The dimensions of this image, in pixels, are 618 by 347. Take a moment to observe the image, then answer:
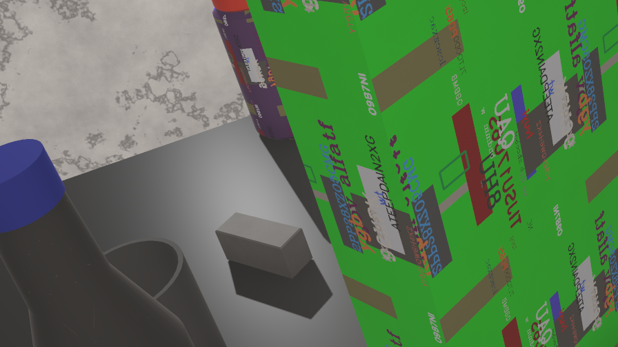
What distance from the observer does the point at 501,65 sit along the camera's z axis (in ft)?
1.028

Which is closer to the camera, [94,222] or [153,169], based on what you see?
[94,222]

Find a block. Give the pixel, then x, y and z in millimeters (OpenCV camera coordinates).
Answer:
(264, 244), at (-30, 47, 557)

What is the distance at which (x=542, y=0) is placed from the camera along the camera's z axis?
32.0cm

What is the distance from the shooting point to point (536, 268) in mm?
363

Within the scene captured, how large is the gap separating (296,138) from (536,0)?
10.5 centimetres

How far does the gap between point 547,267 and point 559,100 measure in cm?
7.5

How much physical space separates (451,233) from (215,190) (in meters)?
0.394

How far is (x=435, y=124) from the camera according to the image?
29.7 centimetres

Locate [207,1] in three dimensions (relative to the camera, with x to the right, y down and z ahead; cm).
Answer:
(-13.2, -22.5, 109.4)

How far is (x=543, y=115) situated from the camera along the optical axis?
339mm

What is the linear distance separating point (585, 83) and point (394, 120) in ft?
0.375

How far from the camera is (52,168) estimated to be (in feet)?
0.919

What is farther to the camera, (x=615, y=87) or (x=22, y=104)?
(x=22, y=104)

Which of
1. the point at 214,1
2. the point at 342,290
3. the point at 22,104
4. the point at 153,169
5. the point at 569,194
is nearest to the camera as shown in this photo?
the point at 569,194

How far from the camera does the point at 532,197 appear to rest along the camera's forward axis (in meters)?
0.347

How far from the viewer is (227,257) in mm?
599

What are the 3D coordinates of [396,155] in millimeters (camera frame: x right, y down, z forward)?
(30, -6, 288)
